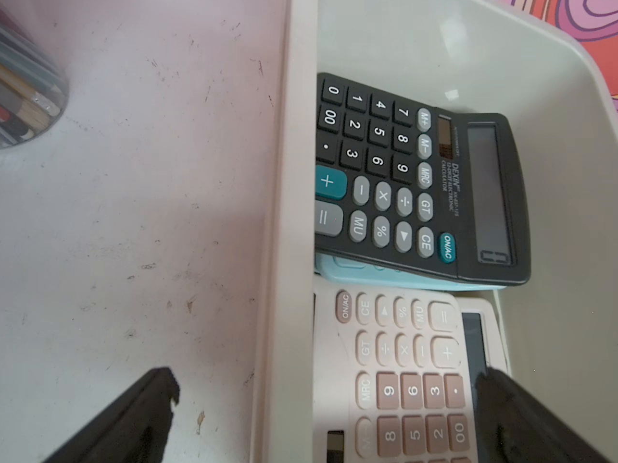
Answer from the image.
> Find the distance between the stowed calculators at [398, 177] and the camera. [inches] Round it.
I'd estimate 8 in.
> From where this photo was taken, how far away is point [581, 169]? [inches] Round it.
Close to 9 in.
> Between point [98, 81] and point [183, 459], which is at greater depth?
Point [98, 81] is the more distant one.
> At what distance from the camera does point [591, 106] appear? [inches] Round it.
8 in from the camera.
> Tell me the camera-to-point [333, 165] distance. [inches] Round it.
Its depth is about 8 in.
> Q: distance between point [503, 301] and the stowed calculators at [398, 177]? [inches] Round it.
About 6 in, straight-line.
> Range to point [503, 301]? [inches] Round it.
Approximately 10 in.
